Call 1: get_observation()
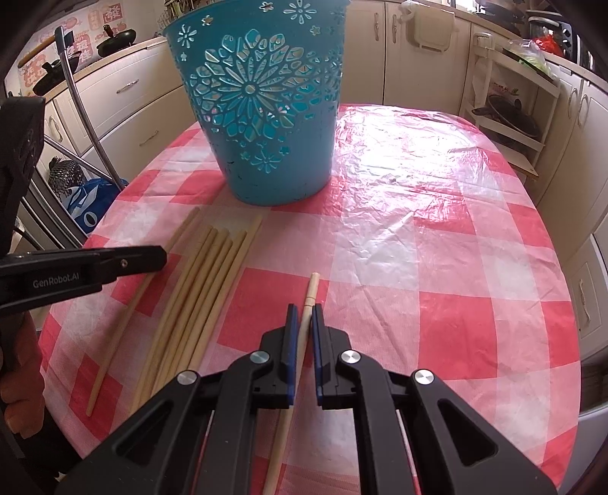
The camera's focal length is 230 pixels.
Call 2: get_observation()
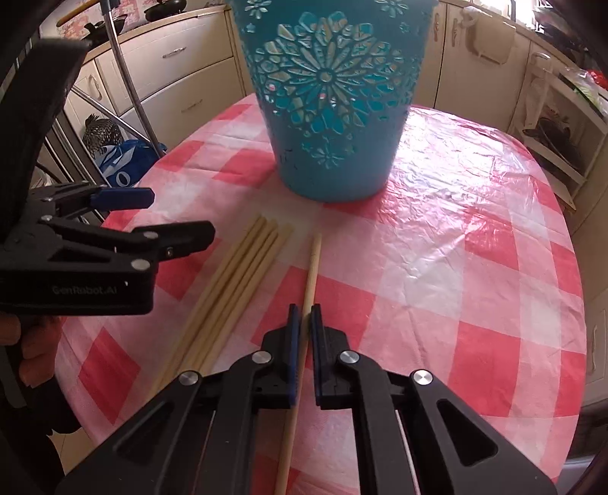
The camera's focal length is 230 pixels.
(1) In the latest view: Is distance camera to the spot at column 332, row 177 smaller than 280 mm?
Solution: yes
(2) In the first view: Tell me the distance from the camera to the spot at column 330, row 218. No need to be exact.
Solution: 175 mm
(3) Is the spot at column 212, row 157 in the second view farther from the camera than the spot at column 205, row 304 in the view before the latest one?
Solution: yes
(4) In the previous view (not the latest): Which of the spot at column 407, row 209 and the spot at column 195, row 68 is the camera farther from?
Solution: the spot at column 407, row 209
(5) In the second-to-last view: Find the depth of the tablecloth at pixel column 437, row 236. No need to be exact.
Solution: 155 mm
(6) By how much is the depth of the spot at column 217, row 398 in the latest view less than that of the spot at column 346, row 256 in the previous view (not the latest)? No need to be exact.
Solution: 90 mm
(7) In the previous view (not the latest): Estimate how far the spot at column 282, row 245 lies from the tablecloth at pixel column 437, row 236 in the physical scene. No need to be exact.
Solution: 114 mm
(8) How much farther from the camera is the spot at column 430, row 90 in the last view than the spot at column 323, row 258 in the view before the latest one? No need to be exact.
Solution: 569 mm
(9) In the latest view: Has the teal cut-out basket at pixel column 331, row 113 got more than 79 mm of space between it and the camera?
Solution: yes
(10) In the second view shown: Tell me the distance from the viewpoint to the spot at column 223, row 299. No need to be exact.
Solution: 138 mm
